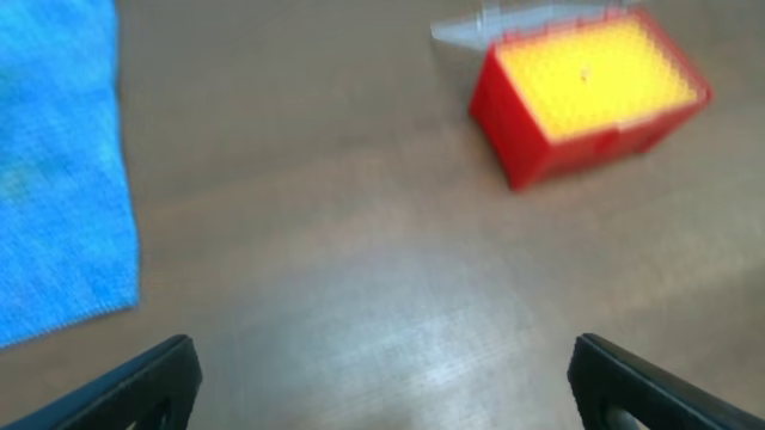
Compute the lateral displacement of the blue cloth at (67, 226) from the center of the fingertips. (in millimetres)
Left 205 mm
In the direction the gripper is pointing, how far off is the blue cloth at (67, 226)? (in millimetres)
133 mm
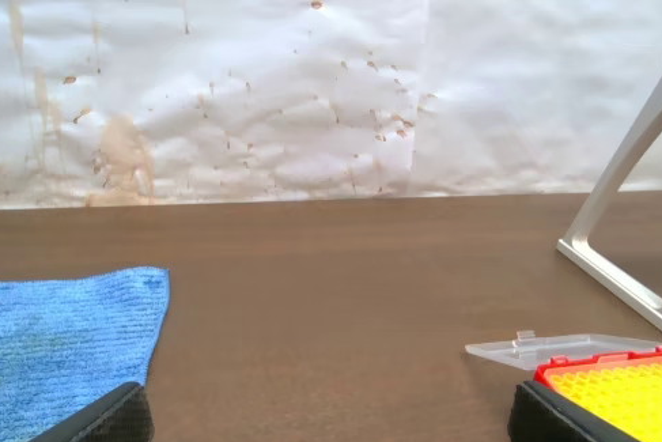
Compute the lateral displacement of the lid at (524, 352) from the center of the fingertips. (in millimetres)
Right 157 mm
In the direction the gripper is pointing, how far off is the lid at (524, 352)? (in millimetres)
228 mm
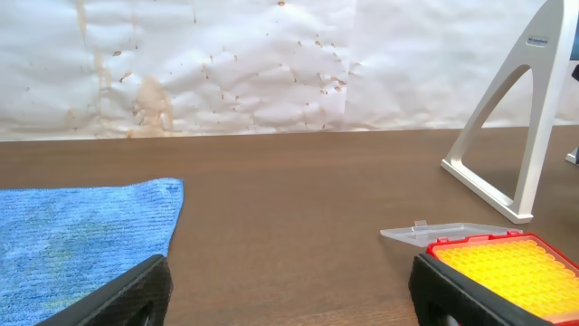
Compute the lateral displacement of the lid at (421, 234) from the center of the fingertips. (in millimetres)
Right 160 mm
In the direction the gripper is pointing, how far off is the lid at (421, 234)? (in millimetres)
229 mm
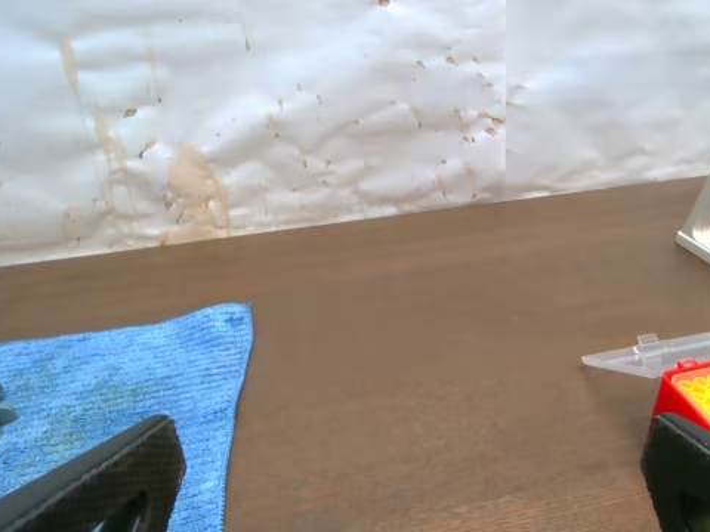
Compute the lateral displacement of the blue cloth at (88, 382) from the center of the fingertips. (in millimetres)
Left 257 mm
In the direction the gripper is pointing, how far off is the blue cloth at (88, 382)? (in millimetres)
205 mm
